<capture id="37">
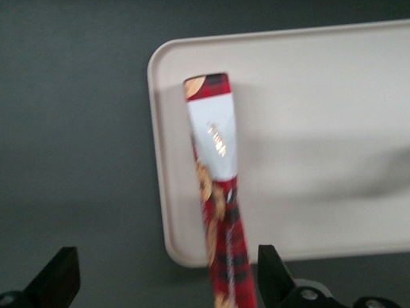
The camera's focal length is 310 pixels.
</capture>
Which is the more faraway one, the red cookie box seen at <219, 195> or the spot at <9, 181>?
spot at <9, 181>
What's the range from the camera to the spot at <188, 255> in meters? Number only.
0.381
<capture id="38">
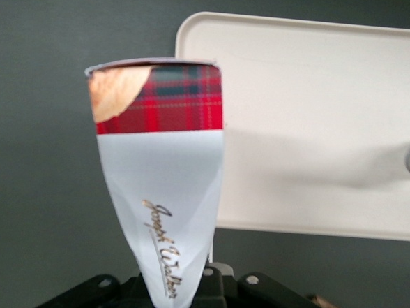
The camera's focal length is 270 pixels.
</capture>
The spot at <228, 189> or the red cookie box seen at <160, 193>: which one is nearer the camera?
red cookie box seen at <160, 193>
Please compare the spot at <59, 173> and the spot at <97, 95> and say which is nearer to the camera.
spot at <97, 95>
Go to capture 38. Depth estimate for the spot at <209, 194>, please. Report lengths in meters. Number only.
0.086
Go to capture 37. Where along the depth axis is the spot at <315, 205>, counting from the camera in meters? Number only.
0.377
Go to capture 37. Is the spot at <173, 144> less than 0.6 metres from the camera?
Yes
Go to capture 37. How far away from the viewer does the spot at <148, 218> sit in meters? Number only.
0.373
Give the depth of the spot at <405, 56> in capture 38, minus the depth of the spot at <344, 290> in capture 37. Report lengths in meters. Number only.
-0.060
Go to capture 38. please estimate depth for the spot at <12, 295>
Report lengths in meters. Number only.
0.392
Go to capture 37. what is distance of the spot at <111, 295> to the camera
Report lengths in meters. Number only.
0.391
